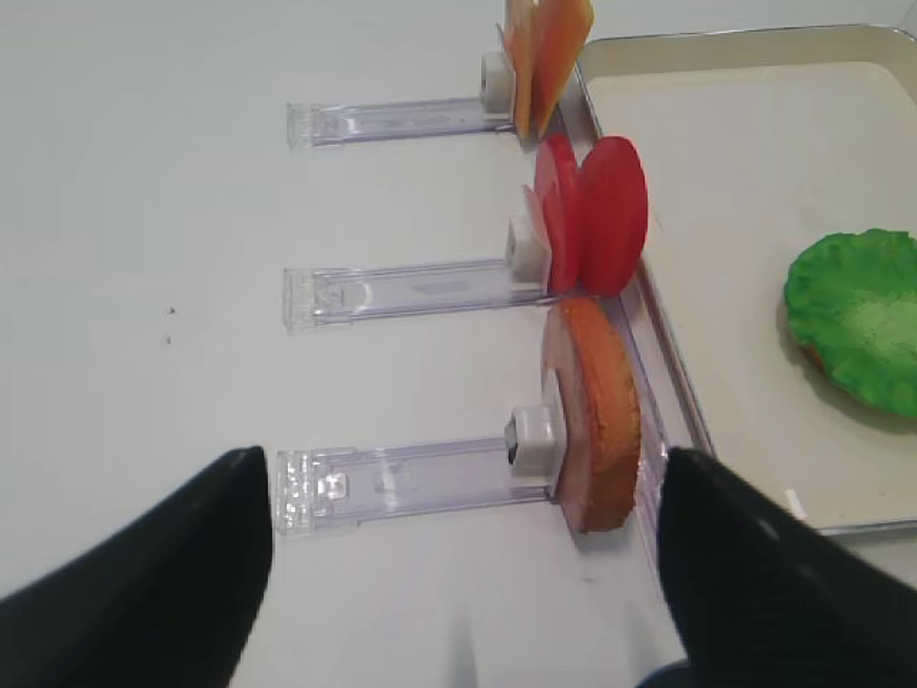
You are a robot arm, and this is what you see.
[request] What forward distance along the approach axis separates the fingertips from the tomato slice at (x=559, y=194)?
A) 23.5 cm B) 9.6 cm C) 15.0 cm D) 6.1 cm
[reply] A
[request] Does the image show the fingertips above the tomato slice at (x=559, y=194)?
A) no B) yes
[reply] A
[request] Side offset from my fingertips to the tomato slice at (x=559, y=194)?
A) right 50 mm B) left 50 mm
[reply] A
